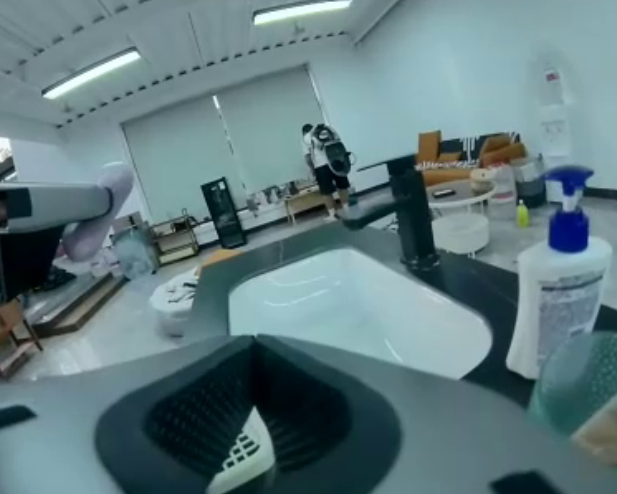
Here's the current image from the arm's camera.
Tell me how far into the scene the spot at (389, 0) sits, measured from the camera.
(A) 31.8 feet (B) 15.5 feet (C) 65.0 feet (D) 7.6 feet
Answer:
(D) 7.6 feet
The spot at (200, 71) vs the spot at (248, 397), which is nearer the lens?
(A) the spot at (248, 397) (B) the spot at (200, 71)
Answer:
(A) the spot at (248, 397)
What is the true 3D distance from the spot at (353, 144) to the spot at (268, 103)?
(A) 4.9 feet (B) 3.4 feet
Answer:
(A) 4.9 feet
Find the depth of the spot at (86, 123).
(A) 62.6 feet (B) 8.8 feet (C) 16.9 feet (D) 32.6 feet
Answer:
(B) 8.8 feet
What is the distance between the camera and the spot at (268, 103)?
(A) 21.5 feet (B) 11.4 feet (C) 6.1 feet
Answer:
(B) 11.4 feet
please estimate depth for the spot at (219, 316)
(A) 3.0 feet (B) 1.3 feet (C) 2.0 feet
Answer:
(B) 1.3 feet
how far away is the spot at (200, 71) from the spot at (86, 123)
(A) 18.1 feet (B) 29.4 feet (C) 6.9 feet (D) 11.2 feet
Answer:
(C) 6.9 feet
